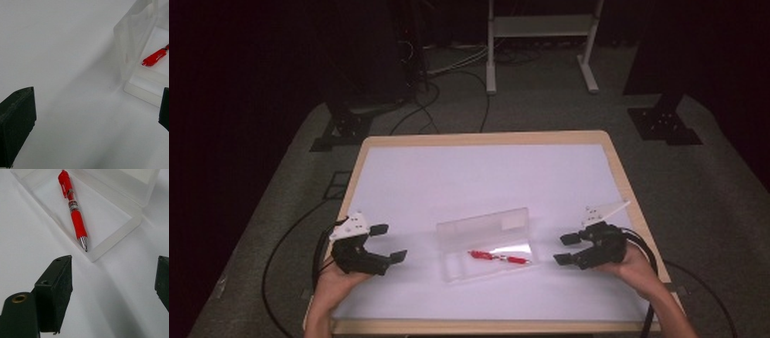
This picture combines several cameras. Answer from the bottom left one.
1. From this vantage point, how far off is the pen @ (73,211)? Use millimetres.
195 millimetres
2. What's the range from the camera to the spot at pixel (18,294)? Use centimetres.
7.1 centimetres
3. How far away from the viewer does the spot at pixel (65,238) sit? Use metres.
0.193 metres
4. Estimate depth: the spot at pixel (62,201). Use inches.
8.9 inches
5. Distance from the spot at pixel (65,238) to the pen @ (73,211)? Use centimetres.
3.4 centimetres
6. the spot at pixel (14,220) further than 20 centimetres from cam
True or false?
true
